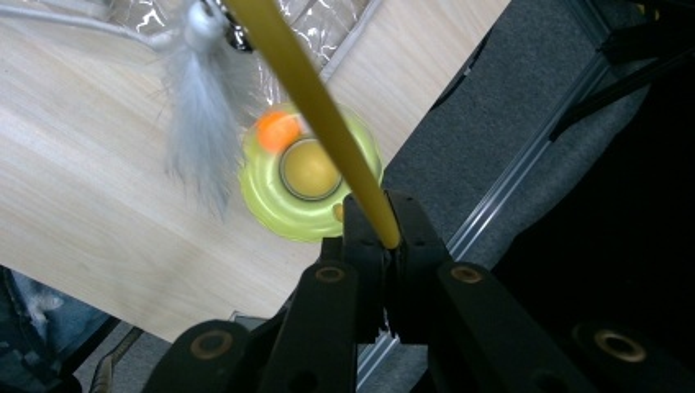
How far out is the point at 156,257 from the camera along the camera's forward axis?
1.211 feet

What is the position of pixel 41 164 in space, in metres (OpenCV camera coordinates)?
(-0.281, -0.029, 0.326)

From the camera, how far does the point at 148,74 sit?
1.093ft

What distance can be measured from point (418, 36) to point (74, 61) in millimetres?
338

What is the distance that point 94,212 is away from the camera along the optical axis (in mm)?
345

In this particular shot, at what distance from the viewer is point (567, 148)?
1254 mm

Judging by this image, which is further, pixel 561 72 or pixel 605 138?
pixel 605 138

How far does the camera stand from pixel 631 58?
1.162m

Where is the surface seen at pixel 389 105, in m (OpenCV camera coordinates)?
(0.048, -0.102, 0.402)

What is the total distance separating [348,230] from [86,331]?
484mm

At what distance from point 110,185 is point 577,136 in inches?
55.28

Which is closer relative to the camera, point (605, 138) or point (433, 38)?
point (433, 38)

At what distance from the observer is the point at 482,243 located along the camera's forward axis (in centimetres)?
123.8

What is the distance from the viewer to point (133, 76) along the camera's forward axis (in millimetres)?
331

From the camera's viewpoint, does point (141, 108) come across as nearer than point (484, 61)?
Yes

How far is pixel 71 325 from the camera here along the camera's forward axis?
0.389 meters

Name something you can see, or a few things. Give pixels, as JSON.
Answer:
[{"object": "green disc toy", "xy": [282, 200]}, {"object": "yellow stick", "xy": [317, 99]}, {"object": "feather", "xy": [200, 123]}]

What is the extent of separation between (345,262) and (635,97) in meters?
1.552
